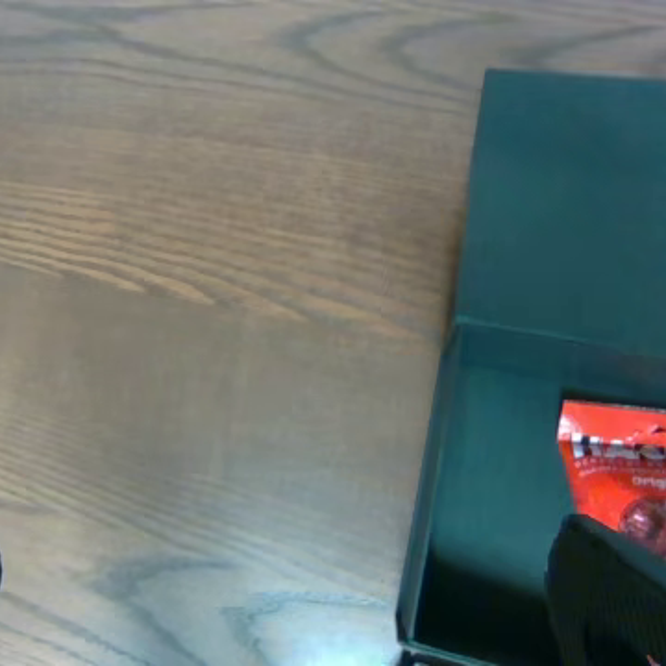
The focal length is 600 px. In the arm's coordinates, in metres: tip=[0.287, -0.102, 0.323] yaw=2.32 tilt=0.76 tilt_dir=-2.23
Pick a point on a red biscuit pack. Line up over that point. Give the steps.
Red biscuit pack: pixel (663, 465)
Where the gripper would land: (338, 521)
Error right in the picture: about 0.195 m
Error up in the picture: about 0.033 m
Picture right, in the arm's axes = (cos(yaw), sin(yaw)) = (cos(2.32), sin(2.32)) = (-0.681, 0.732)
Picture up, in the arm's axes = (-sin(yaw), cos(yaw)) = (-0.732, -0.681)
Move = error right * picture right + error up * picture up = 0.195 * (-0.681, 0.732) + 0.033 * (-0.732, -0.681) = (-0.157, 0.120) m
Target = tip + move = (0.287, -0.102) + (-0.157, 0.120) = (0.130, 0.018) m
Distance to move = sqrt((-0.157)^2 + 0.120^2) = 0.198 m
Lined up before the move (within 0.02 m)? 0.198 >= 0.02, so no
